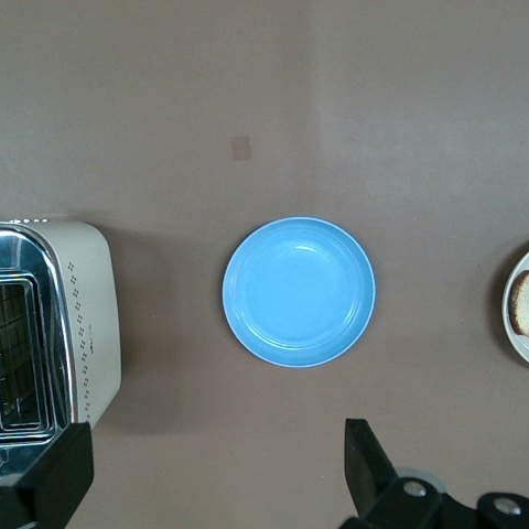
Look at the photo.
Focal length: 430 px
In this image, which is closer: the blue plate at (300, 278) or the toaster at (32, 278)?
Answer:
The toaster
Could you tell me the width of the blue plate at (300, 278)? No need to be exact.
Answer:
20 centimeters
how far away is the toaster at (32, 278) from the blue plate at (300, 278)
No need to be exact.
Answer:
32 centimeters
